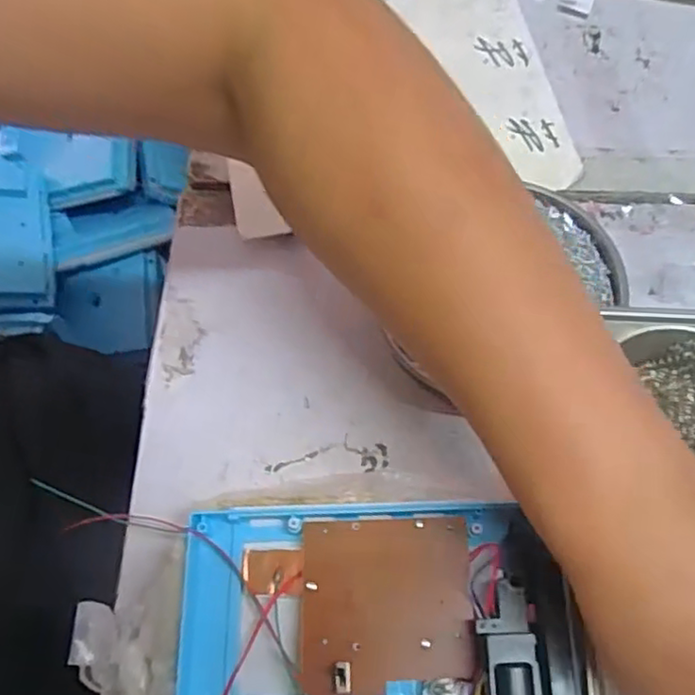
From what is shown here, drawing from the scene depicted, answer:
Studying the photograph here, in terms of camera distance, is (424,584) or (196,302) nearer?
(424,584)

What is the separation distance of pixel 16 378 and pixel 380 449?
0.843 ft

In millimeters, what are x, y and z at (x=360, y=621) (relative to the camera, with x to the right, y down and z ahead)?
(6, 116, 263)

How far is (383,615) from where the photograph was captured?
0.867ft

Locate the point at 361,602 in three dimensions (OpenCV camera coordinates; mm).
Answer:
(6, 109, 268)

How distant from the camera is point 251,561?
28.4 cm

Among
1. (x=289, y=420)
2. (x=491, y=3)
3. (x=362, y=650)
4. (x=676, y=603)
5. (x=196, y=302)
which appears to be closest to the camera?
(x=676, y=603)

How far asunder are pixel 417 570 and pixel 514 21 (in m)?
0.380

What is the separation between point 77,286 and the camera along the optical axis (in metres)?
0.766

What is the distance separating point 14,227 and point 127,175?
13.2 centimetres

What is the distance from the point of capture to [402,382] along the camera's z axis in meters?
0.357

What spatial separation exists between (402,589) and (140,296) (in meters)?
0.587

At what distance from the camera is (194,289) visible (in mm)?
388

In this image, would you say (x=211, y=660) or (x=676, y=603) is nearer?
(x=676, y=603)

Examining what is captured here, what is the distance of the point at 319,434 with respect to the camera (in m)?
0.344

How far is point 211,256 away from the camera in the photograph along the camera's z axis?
1.305 ft

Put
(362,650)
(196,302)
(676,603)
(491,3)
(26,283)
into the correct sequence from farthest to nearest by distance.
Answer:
(26,283) → (491,3) → (196,302) → (362,650) → (676,603)

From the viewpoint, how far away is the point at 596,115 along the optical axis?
424 mm

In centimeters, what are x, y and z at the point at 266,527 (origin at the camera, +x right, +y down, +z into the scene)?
(-3.6, 8.2, 29.1)

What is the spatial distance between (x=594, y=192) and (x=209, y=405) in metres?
0.259

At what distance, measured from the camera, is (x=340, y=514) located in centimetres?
28.5

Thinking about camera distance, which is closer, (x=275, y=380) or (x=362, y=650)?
(x=362, y=650)
